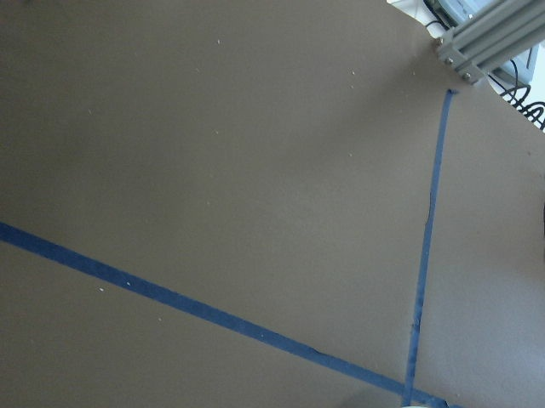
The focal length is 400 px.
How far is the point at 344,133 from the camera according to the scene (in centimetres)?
38.6

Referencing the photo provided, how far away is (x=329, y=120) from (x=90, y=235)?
236 millimetres

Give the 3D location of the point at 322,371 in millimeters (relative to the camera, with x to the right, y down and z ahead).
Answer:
(39, 131, 313)

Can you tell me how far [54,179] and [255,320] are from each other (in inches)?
6.69

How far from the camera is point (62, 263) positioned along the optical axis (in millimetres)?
246

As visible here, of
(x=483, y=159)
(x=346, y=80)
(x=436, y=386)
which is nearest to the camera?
(x=436, y=386)

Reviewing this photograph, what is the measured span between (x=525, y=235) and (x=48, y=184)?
1.679 ft

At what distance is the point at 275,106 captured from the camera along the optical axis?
0.354 metres

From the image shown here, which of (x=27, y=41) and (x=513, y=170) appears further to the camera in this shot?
(x=513, y=170)

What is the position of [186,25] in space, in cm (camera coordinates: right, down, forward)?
(-7.2, -15.2, 33.1)

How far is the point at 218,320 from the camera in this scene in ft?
0.930

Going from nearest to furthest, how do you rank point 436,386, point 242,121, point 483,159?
point 242,121 → point 436,386 → point 483,159

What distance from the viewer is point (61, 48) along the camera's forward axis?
0.279m

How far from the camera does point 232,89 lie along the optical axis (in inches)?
13.28

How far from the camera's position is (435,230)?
0.412 m

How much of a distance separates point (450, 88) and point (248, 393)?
0.413 meters

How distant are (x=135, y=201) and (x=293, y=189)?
0.429ft

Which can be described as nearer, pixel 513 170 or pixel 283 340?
pixel 283 340

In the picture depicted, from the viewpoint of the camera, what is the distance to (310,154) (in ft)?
1.181

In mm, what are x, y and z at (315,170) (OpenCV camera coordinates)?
(38, -33, 358)

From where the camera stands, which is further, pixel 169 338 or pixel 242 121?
pixel 242 121

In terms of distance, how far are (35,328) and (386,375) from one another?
0.270 m

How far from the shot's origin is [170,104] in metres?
0.307
